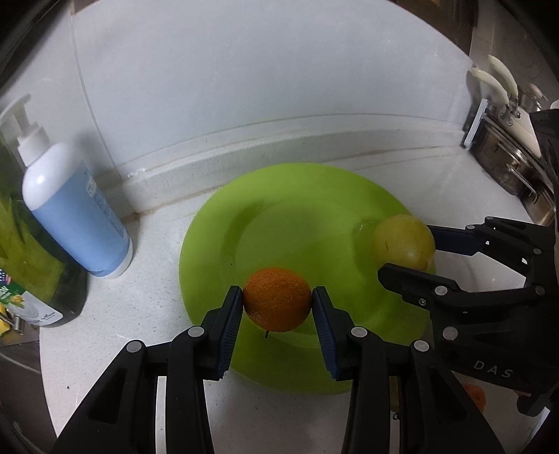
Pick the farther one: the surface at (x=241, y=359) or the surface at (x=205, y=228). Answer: The surface at (x=205, y=228).
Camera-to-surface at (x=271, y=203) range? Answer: The camera is 21.1 centimetres from the surface at (x=271, y=203).
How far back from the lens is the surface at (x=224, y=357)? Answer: It's roughly 7.3 centimetres from the lens.
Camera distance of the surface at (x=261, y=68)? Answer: The camera is 16.2 centimetres from the surface at (x=261, y=68).
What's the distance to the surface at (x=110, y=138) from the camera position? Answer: The depth is 14.7 centimetres.
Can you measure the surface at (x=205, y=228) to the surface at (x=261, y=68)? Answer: approx 16.5 centimetres
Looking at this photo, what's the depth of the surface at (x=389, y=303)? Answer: Roughly 14.8 centimetres.
